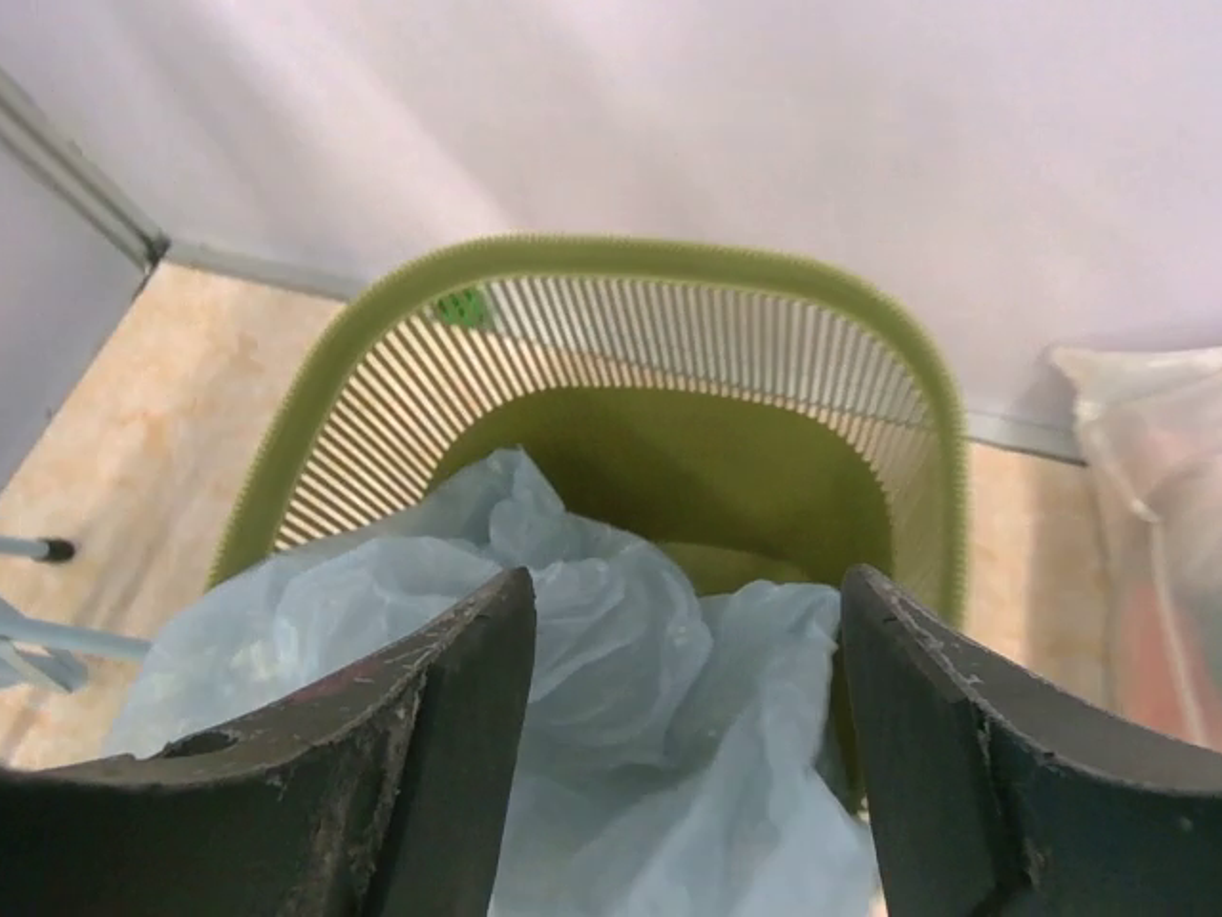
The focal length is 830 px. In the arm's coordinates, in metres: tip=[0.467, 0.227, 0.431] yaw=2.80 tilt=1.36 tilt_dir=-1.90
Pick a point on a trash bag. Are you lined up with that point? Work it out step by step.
Trash bag: pixel (676, 816)
Going straight down, the gripper lands at: (726, 727)
Gap right in the image ≈ -0.013 m
Gap up in the image ≈ -0.030 m
Image right, in the arm's axes = (cos(yaw), sin(yaw)) = (cos(2.80), sin(2.80)) = (-0.942, 0.335)
Image up, in the arm's axes = (-sin(yaw), cos(yaw)) = (-0.335, -0.942)
Move = gap right × image right + gap up × image up = -0.013 × (-0.942, 0.335) + (-0.030) × (-0.335, -0.942) = (0.022, 0.024) m
Target = tip + move = (0.467, 0.227) + (0.022, 0.024) = (0.489, 0.251) m
Length of the move = √(0.022² + 0.024²) = 0.033 m
Lined up (within 0.02 m)? 0.033 ≥ 0.02, so no
